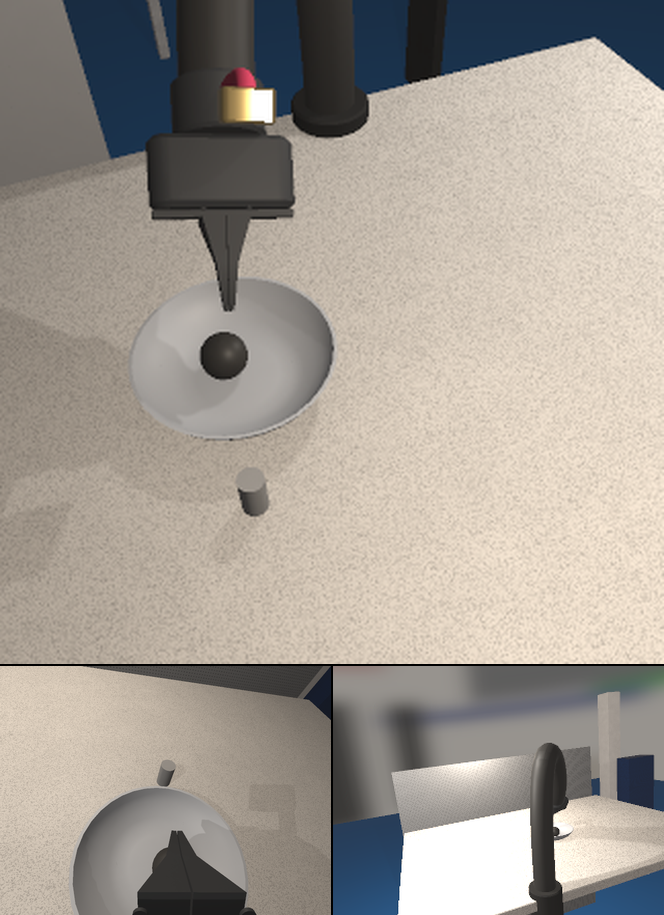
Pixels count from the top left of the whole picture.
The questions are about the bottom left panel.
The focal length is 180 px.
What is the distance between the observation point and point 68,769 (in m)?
0.248

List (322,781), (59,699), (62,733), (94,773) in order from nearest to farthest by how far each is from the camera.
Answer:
(94,773)
(62,733)
(59,699)
(322,781)

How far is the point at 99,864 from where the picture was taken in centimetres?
17.7

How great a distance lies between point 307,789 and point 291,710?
31.4 centimetres

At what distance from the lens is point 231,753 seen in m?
0.347

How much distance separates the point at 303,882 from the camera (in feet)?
0.742

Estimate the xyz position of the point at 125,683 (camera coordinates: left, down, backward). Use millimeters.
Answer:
(93, -247, -412)

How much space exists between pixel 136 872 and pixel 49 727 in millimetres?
262

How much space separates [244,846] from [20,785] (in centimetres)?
29.6

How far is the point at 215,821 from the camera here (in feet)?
0.706

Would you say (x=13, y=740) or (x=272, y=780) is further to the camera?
(x=272, y=780)

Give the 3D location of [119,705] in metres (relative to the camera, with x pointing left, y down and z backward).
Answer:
(0.092, -0.172, -0.360)

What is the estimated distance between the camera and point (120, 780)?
25.6 cm

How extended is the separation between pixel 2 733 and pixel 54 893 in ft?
0.795

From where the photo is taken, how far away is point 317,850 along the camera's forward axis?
258 mm

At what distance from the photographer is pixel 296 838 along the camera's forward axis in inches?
10.32

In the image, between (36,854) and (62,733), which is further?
(62,733)

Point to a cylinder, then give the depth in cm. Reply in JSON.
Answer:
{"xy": [165, 773], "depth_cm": 24.0}

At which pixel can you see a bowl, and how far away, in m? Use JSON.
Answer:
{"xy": [135, 842], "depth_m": 0.206}
